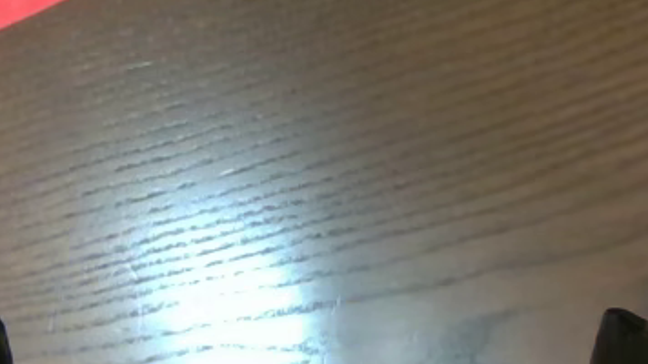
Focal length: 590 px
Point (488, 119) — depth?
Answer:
Roughly 19.8 centimetres
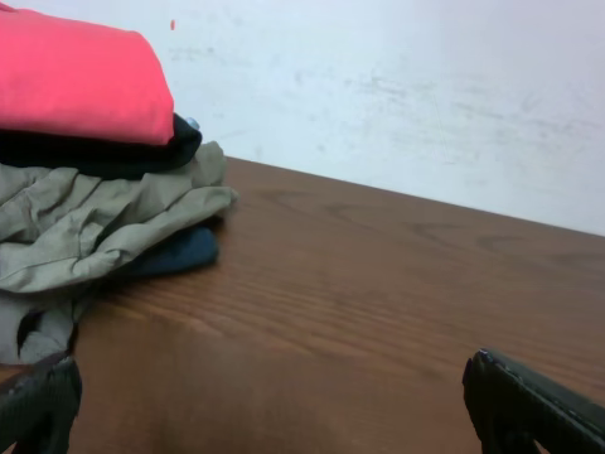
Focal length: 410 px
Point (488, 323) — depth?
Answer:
Roughly 40.8 centimetres
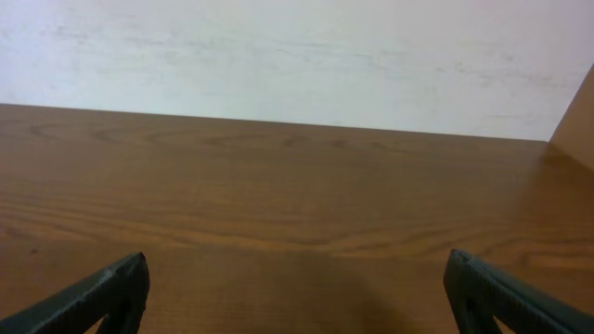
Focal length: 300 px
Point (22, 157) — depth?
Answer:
Roughly 44.0 centimetres
